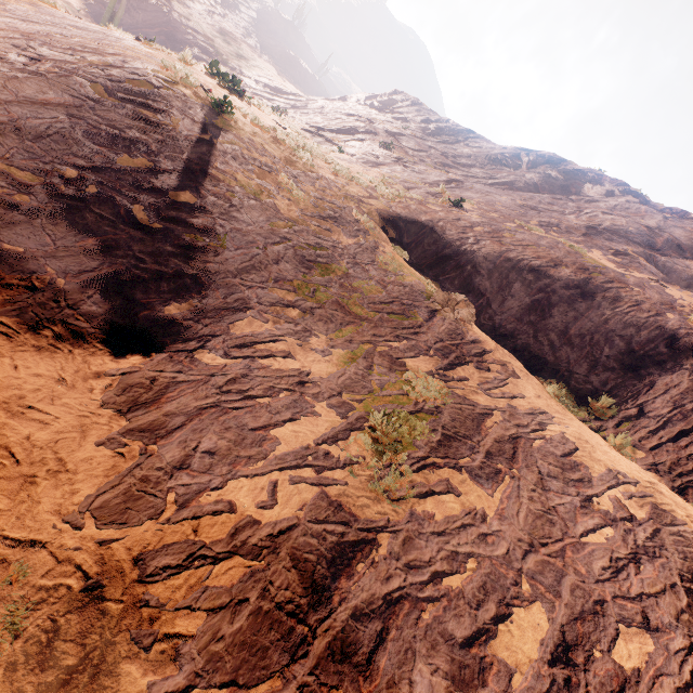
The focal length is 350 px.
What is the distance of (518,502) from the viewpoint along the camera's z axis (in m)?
4.54

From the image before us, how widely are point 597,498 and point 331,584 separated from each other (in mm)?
3994

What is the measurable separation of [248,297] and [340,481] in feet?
12.1

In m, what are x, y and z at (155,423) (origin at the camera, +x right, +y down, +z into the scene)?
(-2.33, 0.94, 4.22)

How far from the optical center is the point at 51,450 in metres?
3.58

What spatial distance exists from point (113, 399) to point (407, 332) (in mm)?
5369

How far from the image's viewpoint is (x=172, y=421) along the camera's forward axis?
14.0 feet

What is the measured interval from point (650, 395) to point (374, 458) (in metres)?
8.46

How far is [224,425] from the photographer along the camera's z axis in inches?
171

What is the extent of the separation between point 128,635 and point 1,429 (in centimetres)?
241

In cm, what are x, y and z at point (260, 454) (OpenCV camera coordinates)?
(-101, 127, 408)

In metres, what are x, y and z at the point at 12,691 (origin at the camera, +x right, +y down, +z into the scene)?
(-2.12, 2.19, 2.20)

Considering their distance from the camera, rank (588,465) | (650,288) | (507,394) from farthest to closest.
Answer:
(650,288) → (507,394) → (588,465)

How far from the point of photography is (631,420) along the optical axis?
834 cm

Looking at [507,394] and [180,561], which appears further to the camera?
[507,394]

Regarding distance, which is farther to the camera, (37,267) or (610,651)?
(37,267)

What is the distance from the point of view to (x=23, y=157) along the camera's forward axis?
5.45 m

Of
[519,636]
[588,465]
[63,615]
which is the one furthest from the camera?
[588,465]

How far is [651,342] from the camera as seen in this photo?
30.9 feet

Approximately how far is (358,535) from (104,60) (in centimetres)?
1063

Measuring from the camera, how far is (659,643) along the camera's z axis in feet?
11.4

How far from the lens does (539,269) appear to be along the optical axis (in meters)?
10.9

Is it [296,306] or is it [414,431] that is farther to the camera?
[296,306]
